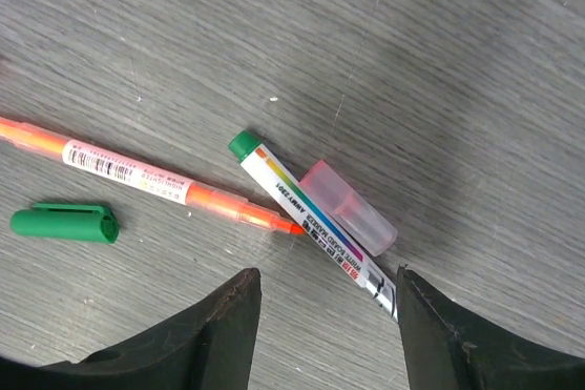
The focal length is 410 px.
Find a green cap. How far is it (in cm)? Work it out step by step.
Pixel: (91, 224)
Edges: (63, 238), (66, 204)
Span in pixels = sqrt((66 - 63)^2 + (238 - 204)^2) = 34 px
Real span ≈ 1.4 cm
Distance = focal length * real span / span in pixels = 410 * 1.4 / 34 = 16.9 cm
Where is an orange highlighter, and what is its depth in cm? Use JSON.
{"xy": [82, 156], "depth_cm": 15.0}
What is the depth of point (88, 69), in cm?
14.6
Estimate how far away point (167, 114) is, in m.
0.15
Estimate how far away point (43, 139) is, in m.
0.15
